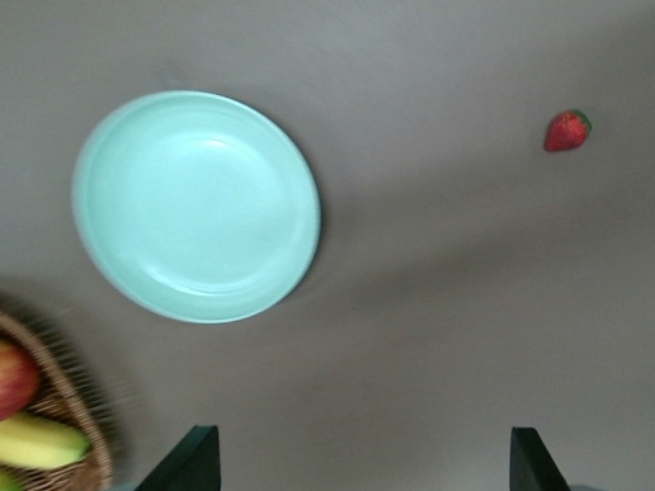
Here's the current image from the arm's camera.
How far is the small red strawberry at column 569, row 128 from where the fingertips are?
32.0 cm
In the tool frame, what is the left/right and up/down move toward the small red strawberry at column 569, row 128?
right by 14.9 cm, up by 14.1 cm
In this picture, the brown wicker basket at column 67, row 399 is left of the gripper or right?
left
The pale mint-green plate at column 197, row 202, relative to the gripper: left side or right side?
left
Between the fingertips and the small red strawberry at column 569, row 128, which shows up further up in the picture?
the small red strawberry at column 569, row 128
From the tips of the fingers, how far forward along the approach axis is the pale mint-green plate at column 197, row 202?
26.9 cm
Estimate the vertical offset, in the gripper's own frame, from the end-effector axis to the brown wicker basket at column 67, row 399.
down by 9.5 cm
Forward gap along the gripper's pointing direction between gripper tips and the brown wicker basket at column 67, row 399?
26.9 cm
